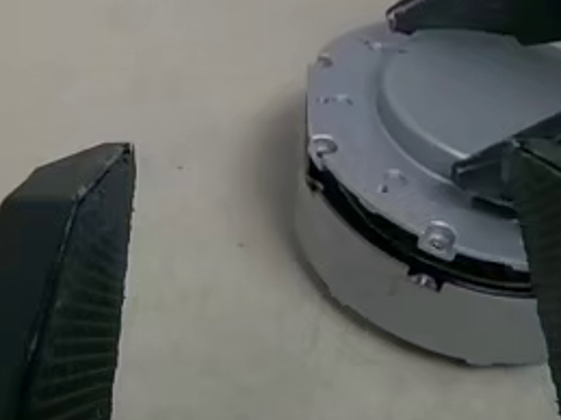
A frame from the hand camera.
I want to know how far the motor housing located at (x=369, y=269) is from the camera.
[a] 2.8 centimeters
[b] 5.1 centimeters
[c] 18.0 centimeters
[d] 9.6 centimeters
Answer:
[c]
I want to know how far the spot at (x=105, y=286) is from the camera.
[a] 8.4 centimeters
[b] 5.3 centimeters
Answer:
[a]
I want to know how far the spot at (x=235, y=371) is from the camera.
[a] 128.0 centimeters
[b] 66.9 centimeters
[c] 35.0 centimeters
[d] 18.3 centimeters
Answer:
[d]
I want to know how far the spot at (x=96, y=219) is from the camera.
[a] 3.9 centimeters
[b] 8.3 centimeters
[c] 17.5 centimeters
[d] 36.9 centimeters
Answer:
[b]
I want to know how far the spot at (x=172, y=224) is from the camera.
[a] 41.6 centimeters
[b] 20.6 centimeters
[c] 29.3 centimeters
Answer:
[b]
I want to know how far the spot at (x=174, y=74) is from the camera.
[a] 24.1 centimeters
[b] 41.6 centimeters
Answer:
[a]
